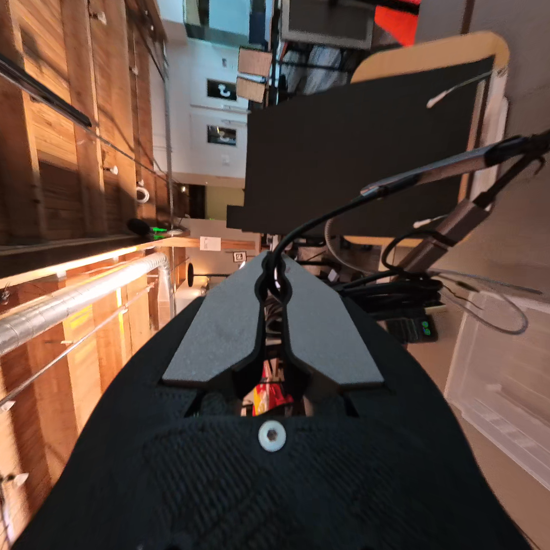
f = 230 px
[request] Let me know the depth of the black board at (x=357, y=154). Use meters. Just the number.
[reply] 0.452
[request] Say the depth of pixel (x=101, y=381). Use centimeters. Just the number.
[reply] 404.6
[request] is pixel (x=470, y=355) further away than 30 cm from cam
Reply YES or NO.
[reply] YES
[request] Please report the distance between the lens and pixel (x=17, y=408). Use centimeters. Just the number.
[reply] 248.6
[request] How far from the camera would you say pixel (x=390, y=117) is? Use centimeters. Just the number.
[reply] 42.3
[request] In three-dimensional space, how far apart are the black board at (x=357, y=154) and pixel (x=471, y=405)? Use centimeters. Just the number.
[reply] 49.9
